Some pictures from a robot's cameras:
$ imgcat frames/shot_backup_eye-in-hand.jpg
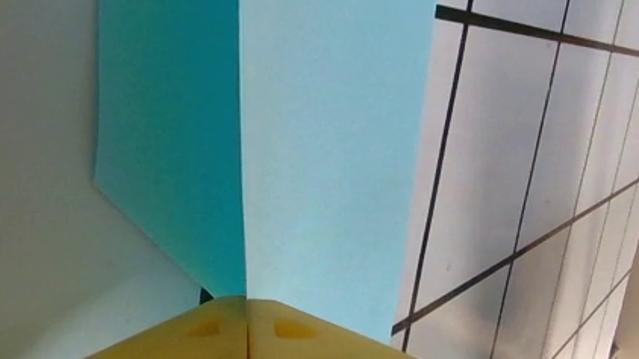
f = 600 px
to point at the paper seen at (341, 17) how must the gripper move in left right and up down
2 cm right / 3 cm up
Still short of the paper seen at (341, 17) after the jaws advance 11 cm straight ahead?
no
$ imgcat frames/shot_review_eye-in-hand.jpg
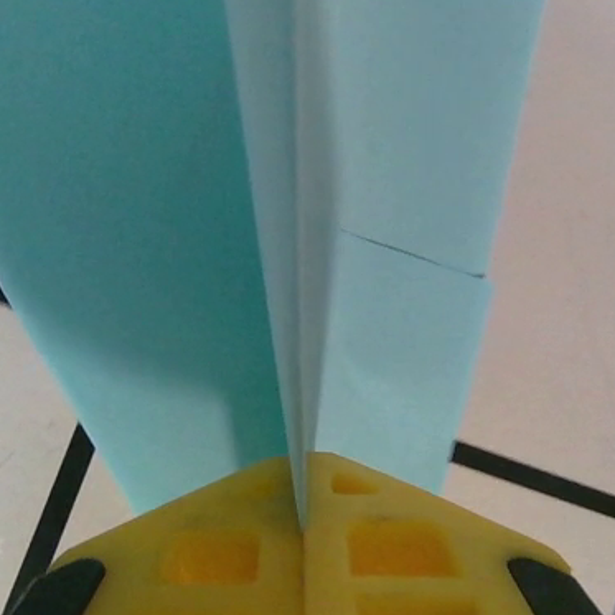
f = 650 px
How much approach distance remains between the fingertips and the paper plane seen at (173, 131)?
3 cm
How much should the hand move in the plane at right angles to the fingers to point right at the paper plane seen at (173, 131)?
2 cm left / 4 cm up
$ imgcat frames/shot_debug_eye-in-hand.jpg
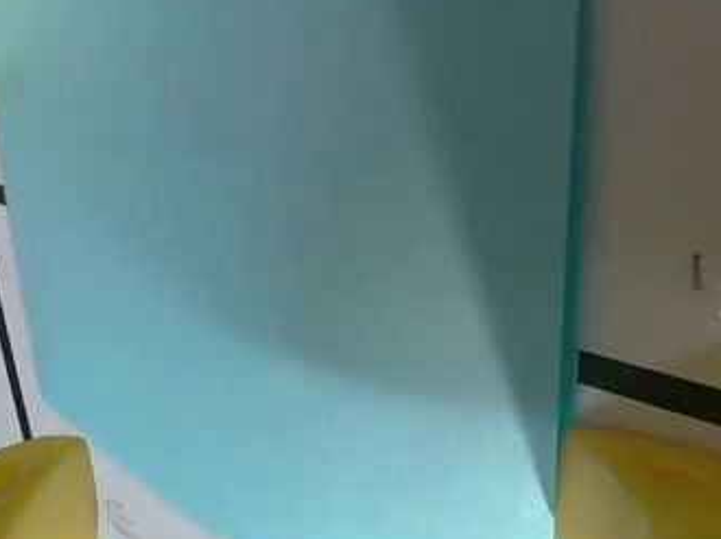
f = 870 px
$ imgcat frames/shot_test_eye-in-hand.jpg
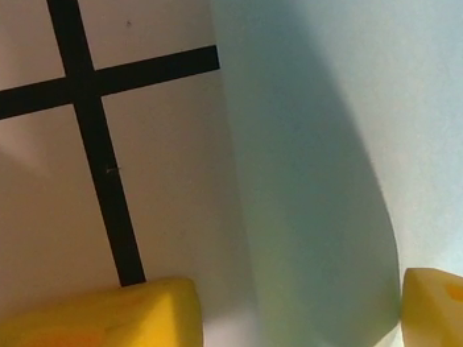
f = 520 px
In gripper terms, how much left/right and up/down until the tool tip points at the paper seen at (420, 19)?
2 cm right / 4 cm up
